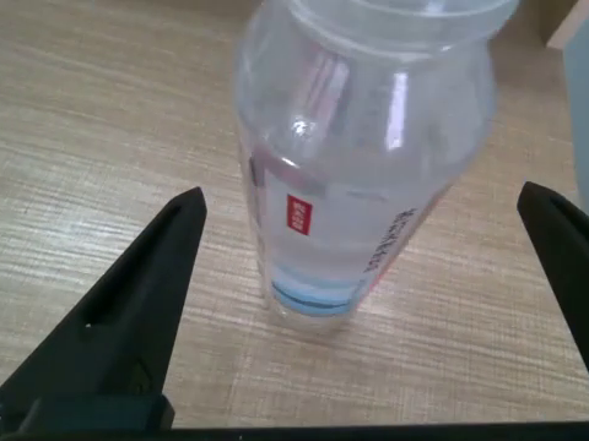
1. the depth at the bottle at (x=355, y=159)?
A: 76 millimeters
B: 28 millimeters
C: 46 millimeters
A
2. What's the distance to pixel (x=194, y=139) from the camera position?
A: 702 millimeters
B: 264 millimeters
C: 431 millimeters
B
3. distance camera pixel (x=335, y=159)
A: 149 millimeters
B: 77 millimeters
B
